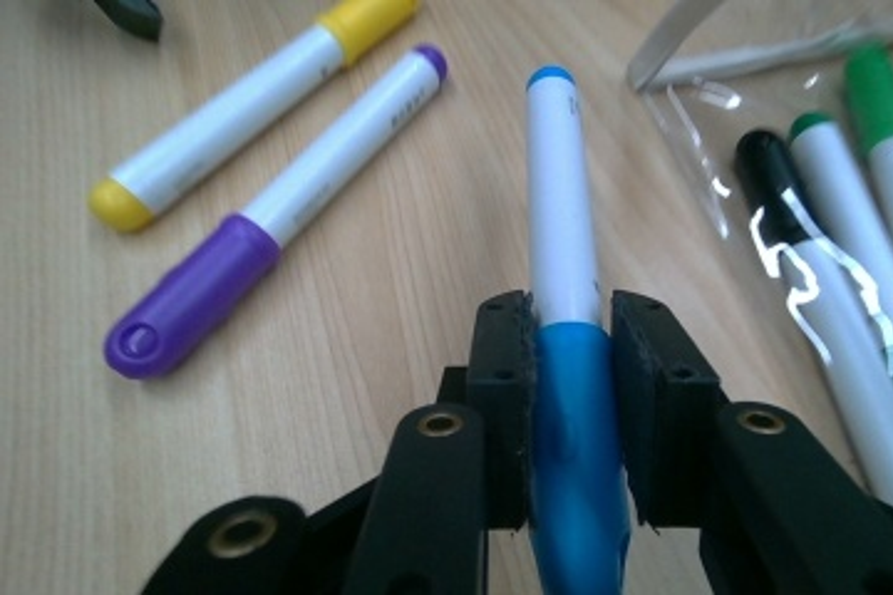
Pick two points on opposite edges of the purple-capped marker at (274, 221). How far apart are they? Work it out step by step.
Real size ≈ 13.1 cm
Opposite edges: (118, 370), (443, 60)
Apparent size = √((443 − 118)² + (370 − 60)²) = 449 px
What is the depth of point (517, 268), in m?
0.164
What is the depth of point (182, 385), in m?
0.138
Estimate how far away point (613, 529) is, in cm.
8.1
